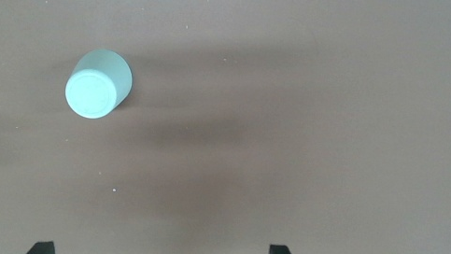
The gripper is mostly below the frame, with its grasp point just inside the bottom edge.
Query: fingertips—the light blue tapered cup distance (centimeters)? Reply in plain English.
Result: Close to 26.5cm.
